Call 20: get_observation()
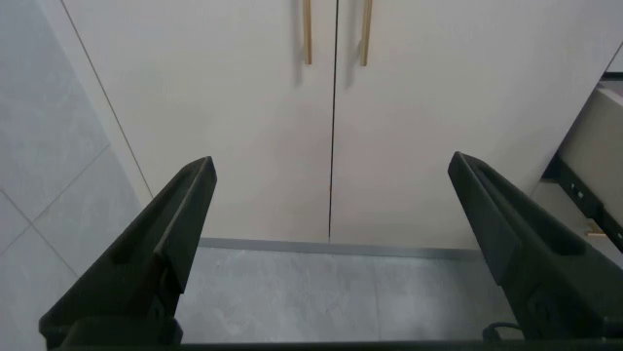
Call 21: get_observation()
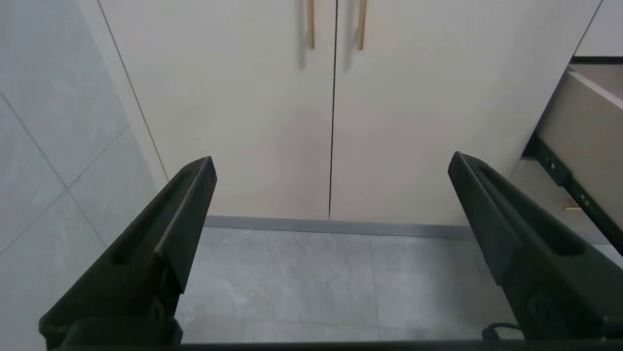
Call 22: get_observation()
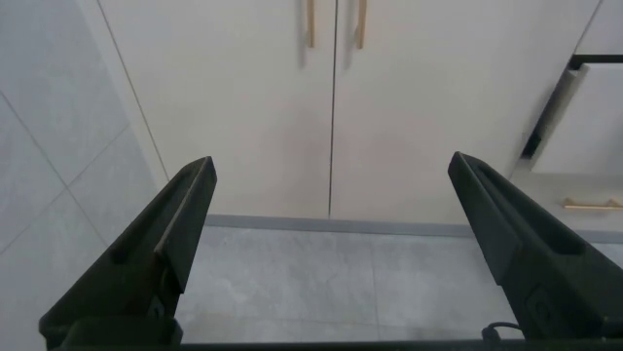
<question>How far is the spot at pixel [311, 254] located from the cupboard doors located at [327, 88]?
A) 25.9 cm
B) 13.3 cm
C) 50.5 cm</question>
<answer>C</answer>
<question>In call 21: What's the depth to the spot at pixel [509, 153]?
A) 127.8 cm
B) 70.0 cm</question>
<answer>B</answer>
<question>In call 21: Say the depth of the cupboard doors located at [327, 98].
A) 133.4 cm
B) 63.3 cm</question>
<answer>B</answer>
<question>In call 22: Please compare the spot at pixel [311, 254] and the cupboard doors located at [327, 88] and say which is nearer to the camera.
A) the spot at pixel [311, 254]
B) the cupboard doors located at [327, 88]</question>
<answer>B</answer>
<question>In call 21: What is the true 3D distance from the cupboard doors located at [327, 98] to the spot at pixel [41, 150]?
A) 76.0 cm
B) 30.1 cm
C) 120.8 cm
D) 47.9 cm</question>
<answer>D</answer>
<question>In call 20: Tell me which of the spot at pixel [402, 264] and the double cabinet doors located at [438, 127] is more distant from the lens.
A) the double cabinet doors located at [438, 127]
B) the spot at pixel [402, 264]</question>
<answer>B</answer>
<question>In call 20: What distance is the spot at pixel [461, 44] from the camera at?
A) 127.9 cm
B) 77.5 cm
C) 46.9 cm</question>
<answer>C</answer>
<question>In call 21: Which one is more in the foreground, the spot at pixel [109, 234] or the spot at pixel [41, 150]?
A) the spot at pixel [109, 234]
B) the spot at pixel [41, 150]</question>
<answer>B</answer>
